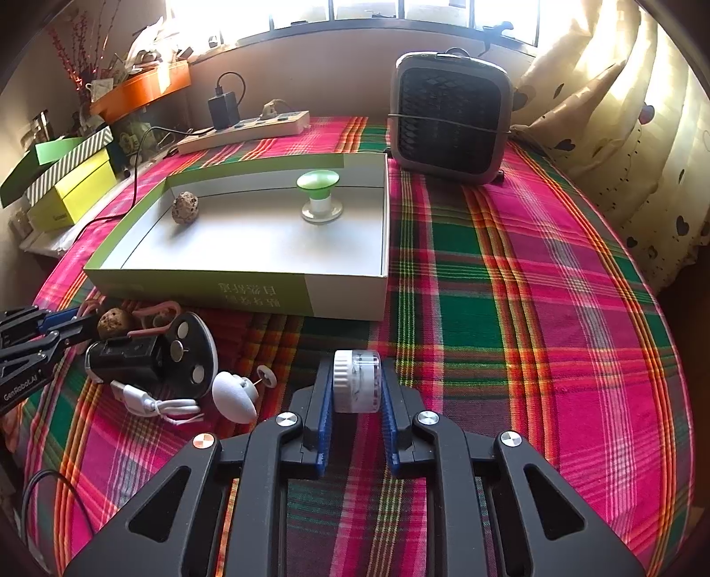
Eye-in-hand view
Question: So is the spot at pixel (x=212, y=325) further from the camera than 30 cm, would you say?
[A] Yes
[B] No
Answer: B

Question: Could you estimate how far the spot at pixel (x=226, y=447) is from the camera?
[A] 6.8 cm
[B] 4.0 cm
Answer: A

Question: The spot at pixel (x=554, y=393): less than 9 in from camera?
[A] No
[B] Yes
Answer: B

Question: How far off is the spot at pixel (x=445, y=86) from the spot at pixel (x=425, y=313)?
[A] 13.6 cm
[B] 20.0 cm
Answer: B

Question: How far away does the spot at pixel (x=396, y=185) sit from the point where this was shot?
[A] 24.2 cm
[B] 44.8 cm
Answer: A

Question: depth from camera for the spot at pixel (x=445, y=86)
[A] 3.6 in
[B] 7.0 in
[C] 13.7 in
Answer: B

